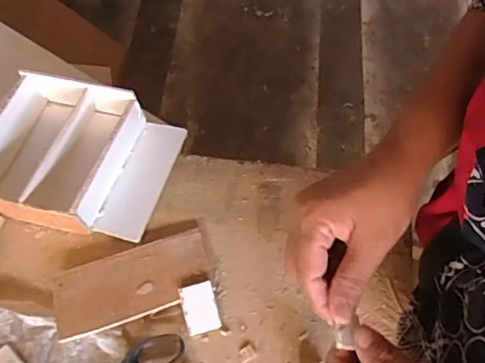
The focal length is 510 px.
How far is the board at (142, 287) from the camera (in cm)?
44.1
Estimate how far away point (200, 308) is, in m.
0.429
